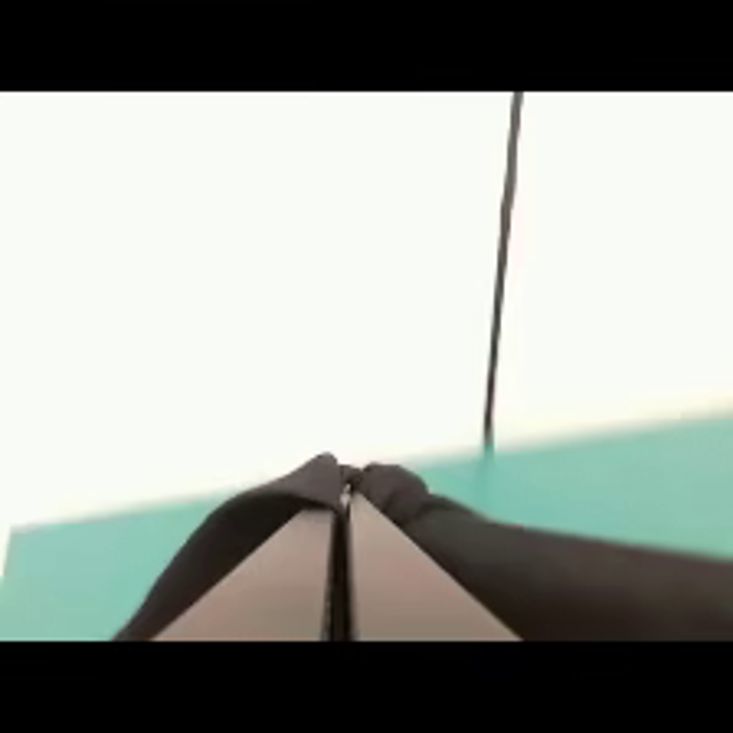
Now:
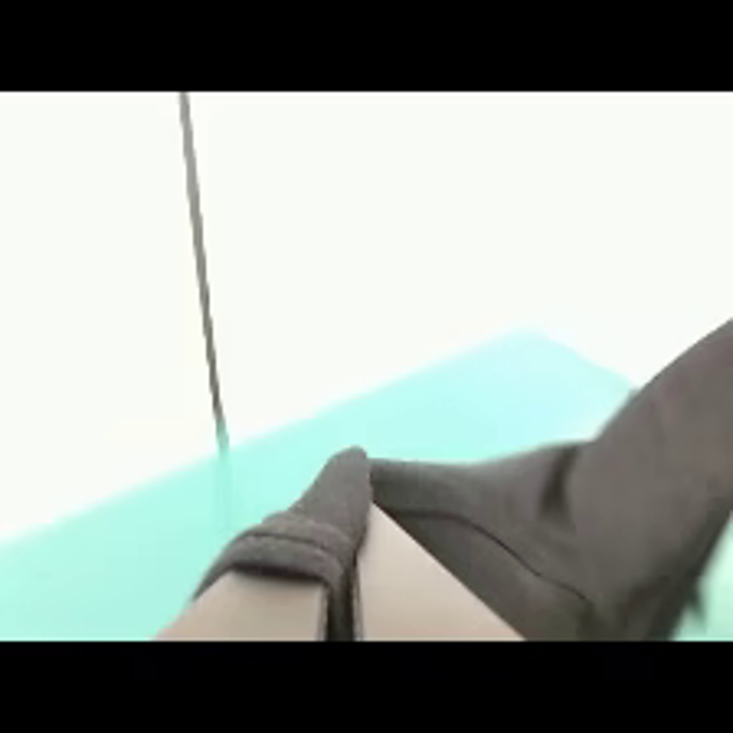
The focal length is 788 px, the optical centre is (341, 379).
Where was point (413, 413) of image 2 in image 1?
[691, 474]
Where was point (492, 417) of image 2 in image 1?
out of view
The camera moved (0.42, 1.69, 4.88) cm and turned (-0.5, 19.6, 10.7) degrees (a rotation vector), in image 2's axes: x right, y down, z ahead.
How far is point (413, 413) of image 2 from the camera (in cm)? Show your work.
In image 1: (691, 474)
Lens distortion: small
With the camera's turn undone = (691, 474) rotated by (0.5, -19.6, -10.7) degrees = (412, 422)
Parallax in y = 422 - 413 = 9 px, too small to triangulate
Depth by eye ≈ 120.6 cm
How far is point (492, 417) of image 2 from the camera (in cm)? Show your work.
In image 1: out of view, so can't triangulate
Depth by eye ≈ 118.9 cm
